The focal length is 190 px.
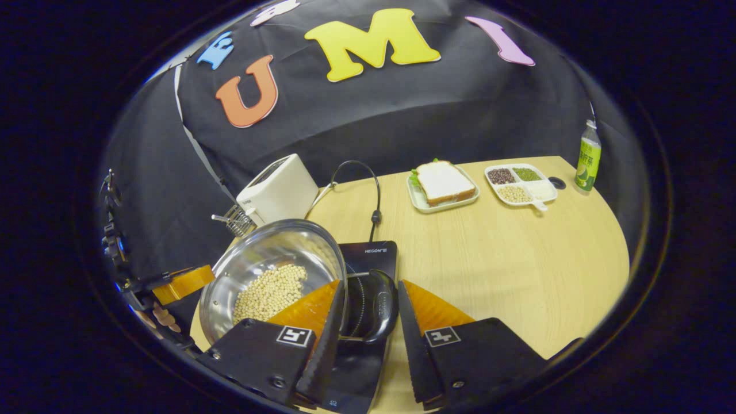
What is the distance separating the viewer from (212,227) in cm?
65.3

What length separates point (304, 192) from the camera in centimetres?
49.7

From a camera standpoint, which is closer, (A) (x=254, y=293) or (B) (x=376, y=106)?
(A) (x=254, y=293)

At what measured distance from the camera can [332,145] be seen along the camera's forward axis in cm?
58.2

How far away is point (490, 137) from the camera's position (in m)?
0.48

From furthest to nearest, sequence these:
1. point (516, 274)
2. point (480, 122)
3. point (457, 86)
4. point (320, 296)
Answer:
point (480, 122)
point (457, 86)
point (516, 274)
point (320, 296)

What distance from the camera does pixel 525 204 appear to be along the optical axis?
0.886 feet

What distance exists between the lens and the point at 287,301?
191mm

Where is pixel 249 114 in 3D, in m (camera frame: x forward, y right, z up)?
(0.478, -0.437, 0.400)

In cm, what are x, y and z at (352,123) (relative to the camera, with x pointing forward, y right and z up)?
(52.4, -5.4, 31.7)

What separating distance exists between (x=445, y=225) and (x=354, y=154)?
0.42m

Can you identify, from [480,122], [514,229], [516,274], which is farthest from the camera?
[480,122]

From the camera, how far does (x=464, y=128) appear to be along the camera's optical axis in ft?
1.57

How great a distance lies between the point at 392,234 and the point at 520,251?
0.24m

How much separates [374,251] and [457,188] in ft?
0.74

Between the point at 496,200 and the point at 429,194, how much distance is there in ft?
0.50

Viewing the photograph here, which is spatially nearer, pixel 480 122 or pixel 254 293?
pixel 254 293

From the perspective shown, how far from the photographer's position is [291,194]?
43.6 centimetres

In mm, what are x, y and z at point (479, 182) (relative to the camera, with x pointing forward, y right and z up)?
(386, 266, 79)

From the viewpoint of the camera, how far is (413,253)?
30.4cm

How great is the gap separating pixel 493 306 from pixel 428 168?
0.36m

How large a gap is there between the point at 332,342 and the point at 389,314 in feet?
0.18

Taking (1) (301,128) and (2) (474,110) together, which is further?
(1) (301,128)
